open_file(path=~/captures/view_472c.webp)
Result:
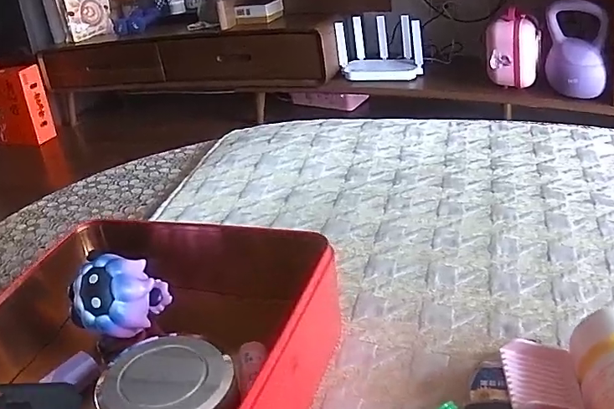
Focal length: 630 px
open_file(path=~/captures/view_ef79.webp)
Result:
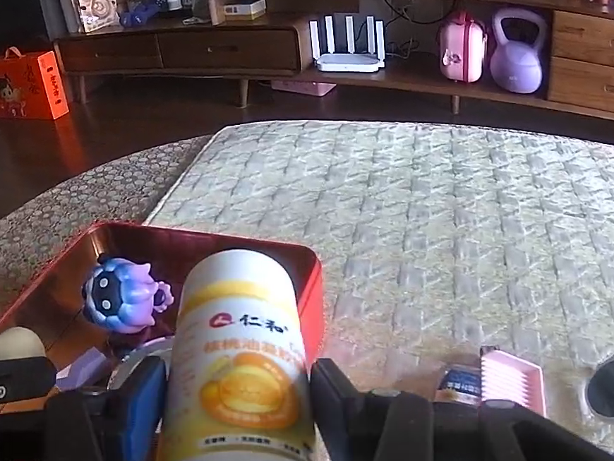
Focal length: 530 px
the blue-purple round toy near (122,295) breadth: 5.5 cm.
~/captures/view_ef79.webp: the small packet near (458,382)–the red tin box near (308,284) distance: 10.8 cm.
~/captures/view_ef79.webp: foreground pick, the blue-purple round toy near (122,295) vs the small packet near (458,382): The small packet.
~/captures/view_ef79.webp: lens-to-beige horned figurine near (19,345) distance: 22.3 cm.
